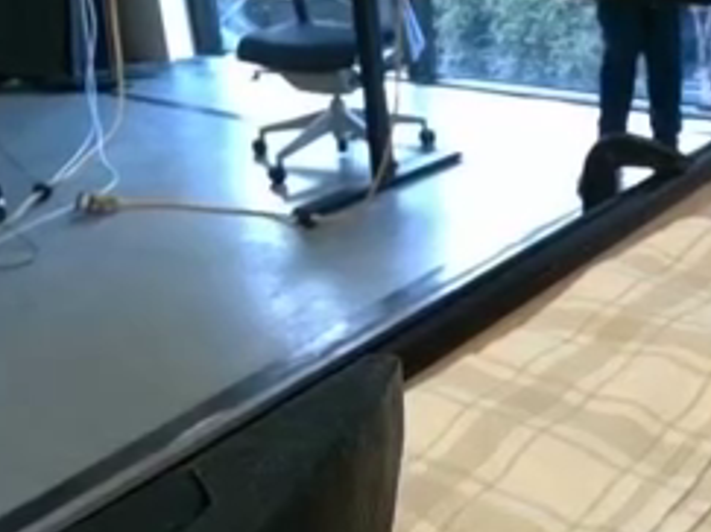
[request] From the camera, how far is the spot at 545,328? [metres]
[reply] 0.41m.
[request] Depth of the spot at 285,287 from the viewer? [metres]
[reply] 2.55m.
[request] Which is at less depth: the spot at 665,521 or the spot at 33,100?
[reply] The spot at 665,521.
